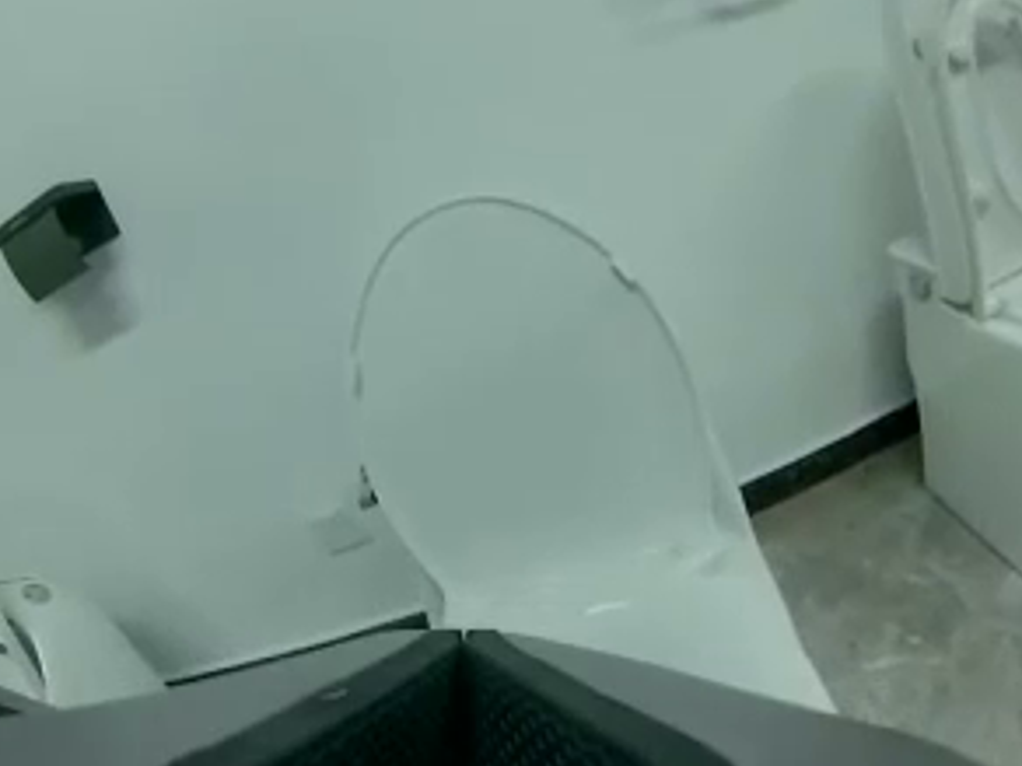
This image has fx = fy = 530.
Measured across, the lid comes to 0.344 m.
